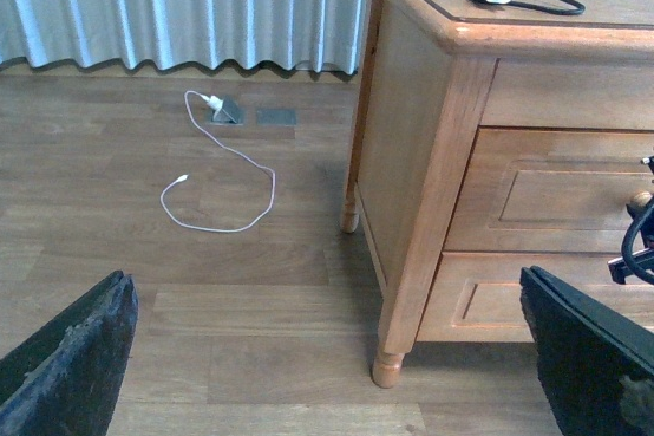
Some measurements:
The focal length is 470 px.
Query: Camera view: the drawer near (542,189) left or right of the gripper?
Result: Right.
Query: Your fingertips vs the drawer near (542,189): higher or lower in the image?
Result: Lower.
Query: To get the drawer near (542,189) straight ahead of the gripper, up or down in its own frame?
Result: Down.
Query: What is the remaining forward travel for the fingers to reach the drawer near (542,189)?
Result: Roughly 329 mm.
